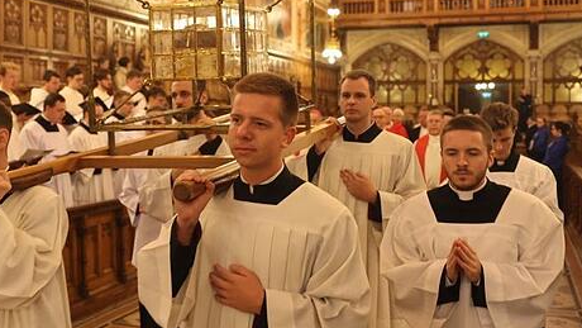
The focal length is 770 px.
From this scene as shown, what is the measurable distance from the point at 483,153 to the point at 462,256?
0.51m

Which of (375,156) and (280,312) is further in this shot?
(375,156)

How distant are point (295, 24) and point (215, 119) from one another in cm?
2008

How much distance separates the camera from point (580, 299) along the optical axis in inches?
319

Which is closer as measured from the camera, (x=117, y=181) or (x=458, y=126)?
(x=458, y=126)

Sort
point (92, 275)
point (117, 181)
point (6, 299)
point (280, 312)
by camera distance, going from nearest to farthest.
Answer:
1. point (280, 312)
2. point (6, 299)
3. point (92, 275)
4. point (117, 181)

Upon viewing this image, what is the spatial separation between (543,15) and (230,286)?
79.8 feet

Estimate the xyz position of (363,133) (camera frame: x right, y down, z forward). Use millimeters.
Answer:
(417, -177, 4520)

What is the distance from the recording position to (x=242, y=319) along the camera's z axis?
2508 millimetres

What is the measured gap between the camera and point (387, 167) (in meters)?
4.47

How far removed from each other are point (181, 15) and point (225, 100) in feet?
34.4

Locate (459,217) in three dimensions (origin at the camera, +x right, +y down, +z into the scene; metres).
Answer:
(0.74, 0.23, 3.47)

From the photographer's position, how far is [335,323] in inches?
97.6

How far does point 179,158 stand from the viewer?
2979 millimetres

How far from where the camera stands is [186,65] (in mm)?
3291

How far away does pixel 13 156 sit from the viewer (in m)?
7.35

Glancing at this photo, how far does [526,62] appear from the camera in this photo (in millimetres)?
26051

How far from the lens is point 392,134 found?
4.58m

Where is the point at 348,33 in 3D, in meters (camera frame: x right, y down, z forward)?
(2.00, -4.56, 27.19)

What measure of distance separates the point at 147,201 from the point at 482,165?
6.43ft

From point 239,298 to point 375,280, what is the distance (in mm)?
1999

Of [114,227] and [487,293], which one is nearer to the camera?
[487,293]

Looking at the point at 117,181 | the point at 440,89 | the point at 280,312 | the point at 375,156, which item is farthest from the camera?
the point at 440,89
